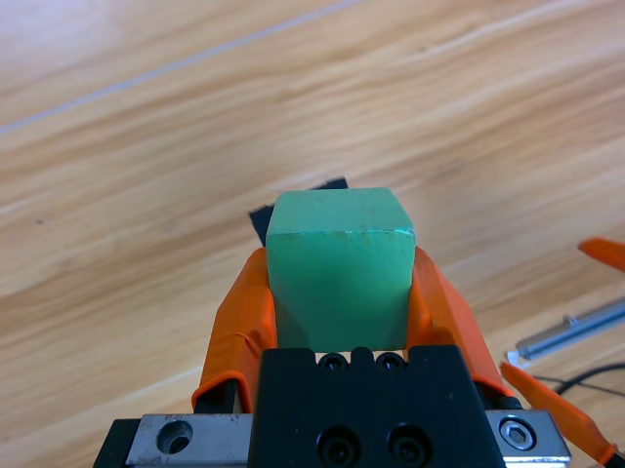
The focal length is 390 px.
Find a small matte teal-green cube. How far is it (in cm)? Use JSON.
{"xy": [342, 246], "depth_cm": 10.9}
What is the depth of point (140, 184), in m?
0.369
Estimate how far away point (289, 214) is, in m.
0.120
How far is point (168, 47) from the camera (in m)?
0.355
